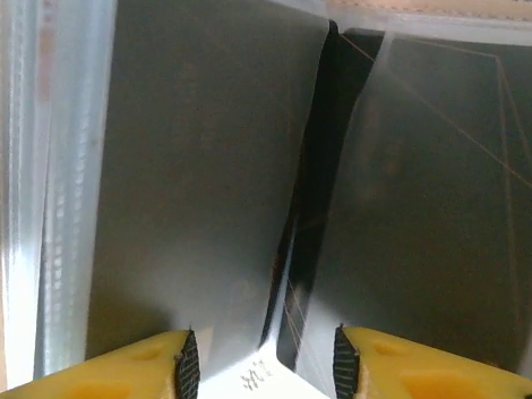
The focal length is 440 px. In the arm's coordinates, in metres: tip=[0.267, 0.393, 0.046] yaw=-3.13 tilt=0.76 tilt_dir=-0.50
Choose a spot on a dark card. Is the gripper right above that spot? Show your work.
Dark card: pixel (202, 135)
Where the gripper would land: (337, 306)
Error right in the picture ≈ -0.003 m
Error up in the picture ≈ 0.045 m
Picture right, in the arm's axes = (cos(yaw), sin(yaw)) = (cos(-3.13), sin(-3.13)) = (-1.000, -0.012)
Picture up, in the arm's axes = (-sin(yaw), cos(yaw)) = (0.012, -1.000)
Move = error right · picture right + error up · picture up = -0.003 · (-1.000, -0.012) + 0.045 · (0.012, -1.000) = (0.004, -0.045) m
New position = tip + move = (0.267, 0.393) + (0.004, -0.045) = (0.271, 0.348) m
Distance to move = √(0.004² + (-0.045)²) = 0.045 m
Lined up (within 0.02 m)? 0.045 ≥ 0.02, so no
